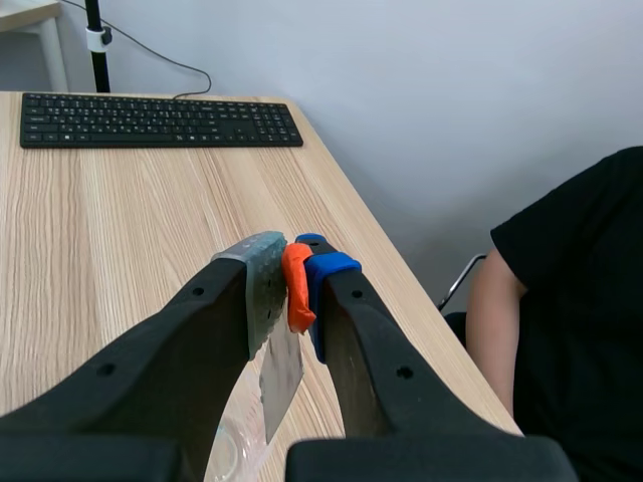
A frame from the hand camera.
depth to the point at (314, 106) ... 0.791 meters
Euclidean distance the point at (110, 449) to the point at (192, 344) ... 0.035 meters
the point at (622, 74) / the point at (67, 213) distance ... 0.837 meters
